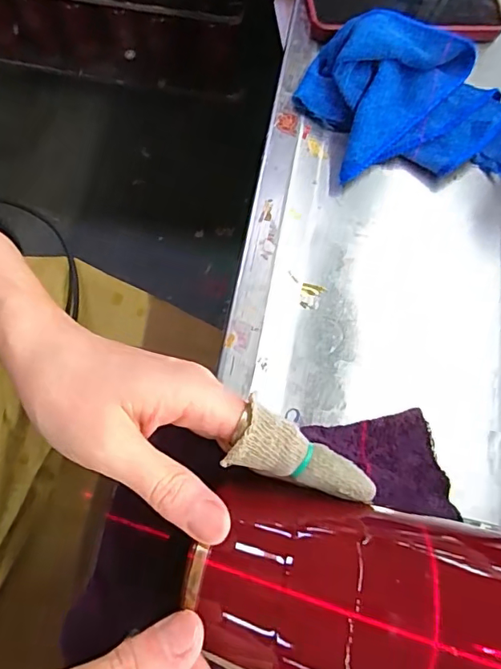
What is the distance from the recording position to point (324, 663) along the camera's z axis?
0.675ft

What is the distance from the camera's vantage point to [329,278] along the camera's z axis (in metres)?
0.36

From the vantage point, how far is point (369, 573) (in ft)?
0.70

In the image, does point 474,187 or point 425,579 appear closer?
point 425,579

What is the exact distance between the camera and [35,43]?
1055 millimetres

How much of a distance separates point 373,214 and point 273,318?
114 mm

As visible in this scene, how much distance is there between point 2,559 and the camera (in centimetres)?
38.3

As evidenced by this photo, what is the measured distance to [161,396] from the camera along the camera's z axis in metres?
0.22

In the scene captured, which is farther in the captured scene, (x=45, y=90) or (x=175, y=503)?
(x=45, y=90)

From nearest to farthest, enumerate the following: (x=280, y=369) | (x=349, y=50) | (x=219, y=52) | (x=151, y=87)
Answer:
(x=280, y=369) → (x=349, y=50) → (x=219, y=52) → (x=151, y=87)

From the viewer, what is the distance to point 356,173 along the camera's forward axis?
37.8 cm

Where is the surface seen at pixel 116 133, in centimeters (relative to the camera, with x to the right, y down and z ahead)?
(-32.3, -48.5, 116.3)

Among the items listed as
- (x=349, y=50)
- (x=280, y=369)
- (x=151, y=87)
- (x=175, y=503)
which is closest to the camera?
(x=175, y=503)

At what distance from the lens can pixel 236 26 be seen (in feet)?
3.09

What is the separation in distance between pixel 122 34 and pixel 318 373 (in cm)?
97.7

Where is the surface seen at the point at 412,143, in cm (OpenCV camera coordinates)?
(12.0, -14.4, 38.5)

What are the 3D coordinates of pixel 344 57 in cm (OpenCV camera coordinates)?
(6.8, -20.5, 37.0)

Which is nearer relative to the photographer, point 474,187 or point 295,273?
point 295,273

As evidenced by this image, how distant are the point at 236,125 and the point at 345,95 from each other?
0.85 meters

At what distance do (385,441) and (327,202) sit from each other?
17.7cm

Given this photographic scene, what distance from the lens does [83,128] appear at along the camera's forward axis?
3.823ft

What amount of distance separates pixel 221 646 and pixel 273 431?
0.09 meters

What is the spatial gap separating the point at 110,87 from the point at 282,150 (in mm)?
939
